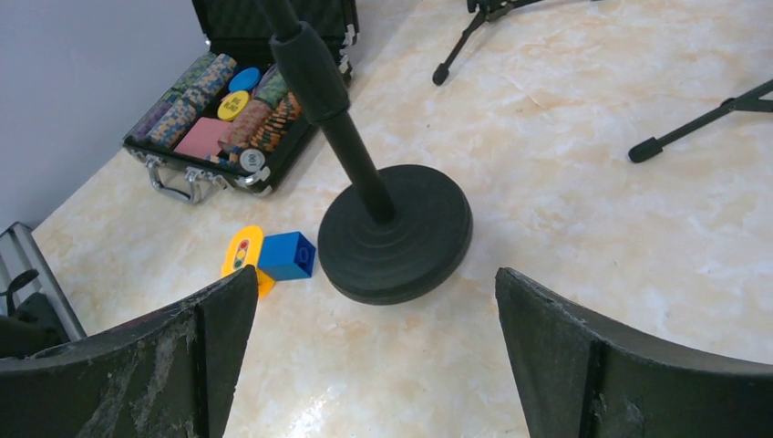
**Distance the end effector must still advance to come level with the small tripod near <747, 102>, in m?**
0.158 meters or so.

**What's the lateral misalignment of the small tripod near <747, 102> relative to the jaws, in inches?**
Around 10.1 inches right.

